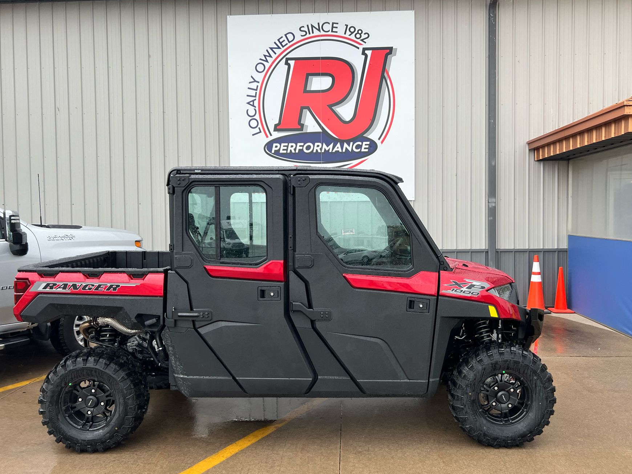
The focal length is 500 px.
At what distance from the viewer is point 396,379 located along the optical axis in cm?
372

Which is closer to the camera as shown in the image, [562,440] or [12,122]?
[562,440]

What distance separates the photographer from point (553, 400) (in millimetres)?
3736

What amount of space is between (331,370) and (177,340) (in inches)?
45.6

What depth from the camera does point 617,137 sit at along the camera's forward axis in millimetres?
6281

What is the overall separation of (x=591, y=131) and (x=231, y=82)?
5715mm

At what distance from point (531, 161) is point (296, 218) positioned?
6456mm

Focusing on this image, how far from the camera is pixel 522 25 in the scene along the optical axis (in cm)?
855

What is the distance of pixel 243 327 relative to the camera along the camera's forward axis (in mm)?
3663

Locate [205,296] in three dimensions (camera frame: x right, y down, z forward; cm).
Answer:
(-81, 44, 365)

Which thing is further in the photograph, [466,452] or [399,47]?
[399,47]

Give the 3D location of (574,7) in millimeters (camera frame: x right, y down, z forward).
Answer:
(4441, -3944, 8483)

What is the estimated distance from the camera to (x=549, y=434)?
159 inches

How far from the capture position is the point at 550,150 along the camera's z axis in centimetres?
788

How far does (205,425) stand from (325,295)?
1.72 metres

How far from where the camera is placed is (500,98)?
8.62m

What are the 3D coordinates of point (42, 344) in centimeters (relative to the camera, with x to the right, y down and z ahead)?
(-397, 155, 728)

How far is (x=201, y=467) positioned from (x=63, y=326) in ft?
10.5

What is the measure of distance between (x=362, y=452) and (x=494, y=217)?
19.1 feet

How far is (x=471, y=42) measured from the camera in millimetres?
8573

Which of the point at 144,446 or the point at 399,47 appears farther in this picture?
the point at 399,47
